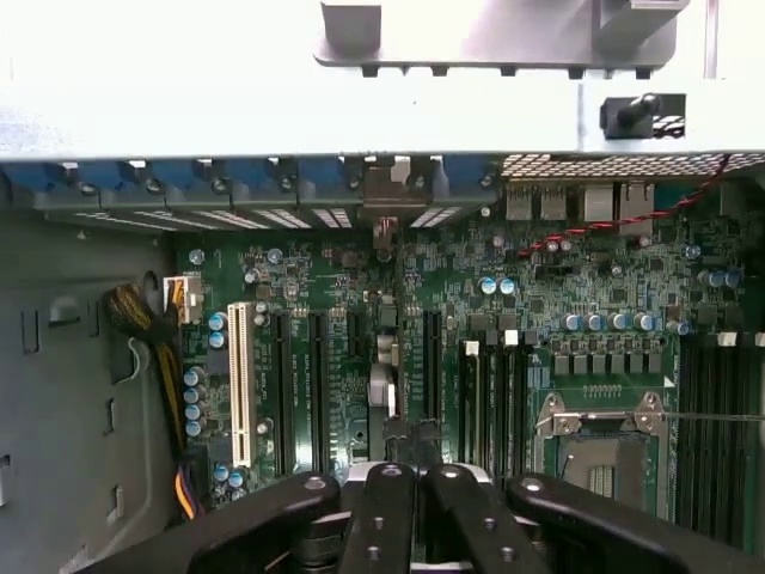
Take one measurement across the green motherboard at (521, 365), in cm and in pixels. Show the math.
Real size: about 31.1 cm
Edge pixels: (185, 364), (748, 367)
Apparent size = sqrt((748 - 185)^2 + (367 - 364)^2) = 563 px
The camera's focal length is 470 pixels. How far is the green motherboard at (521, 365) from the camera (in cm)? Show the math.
Depth = focal length * real size / apparent size = 470 * 31.1 / 563 = 26.0 cm
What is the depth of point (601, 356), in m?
0.253
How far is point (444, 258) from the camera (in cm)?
25.4
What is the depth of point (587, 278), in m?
0.256
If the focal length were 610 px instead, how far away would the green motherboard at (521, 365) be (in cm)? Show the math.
Depth = focal length * real size / apparent size = 610 * 31.1 / 563 = 33.7 cm
